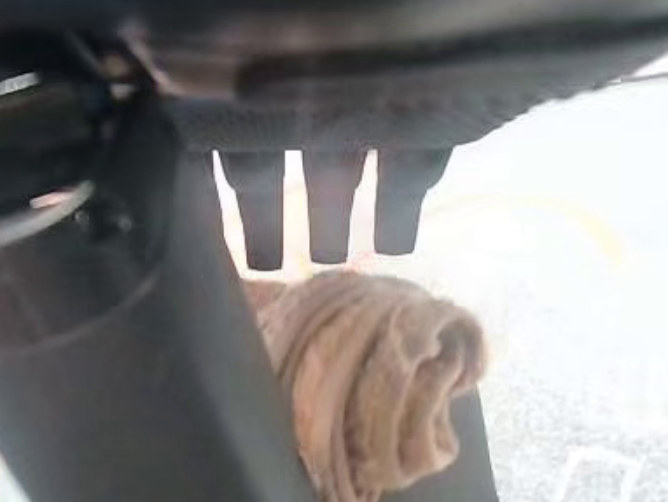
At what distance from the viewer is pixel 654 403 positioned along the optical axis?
0.428ft

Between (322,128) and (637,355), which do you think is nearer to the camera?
(322,128)

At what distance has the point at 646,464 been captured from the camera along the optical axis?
12.0 cm

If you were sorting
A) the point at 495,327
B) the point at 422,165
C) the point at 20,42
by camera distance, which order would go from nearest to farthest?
the point at 20,42, the point at 422,165, the point at 495,327

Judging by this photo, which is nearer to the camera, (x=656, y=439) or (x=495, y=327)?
(x=656, y=439)

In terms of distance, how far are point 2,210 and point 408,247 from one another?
89 mm

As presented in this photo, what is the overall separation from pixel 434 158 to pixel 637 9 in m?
0.044

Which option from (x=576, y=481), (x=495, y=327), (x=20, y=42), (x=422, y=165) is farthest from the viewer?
(x=495, y=327)

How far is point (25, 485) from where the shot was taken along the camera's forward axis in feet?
0.184

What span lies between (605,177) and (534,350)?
7.6 centimetres

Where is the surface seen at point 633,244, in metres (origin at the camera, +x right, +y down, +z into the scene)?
(0.090, -0.001, 0.170)

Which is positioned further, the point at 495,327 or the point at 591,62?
the point at 495,327

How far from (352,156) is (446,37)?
40 mm

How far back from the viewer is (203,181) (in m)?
0.062

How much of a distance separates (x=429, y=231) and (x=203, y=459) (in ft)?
0.606

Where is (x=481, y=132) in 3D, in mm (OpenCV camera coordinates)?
(18, -15, 70)

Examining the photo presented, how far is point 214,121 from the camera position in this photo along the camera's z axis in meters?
0.061

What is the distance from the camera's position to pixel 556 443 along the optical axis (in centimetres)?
13.3

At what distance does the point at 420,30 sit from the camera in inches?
2.04

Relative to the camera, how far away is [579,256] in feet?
0.581

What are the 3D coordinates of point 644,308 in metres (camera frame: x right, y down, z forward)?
(0.084, 0.016, 0.151)

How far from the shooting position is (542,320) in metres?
0.165

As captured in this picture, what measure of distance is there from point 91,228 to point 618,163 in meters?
0.197
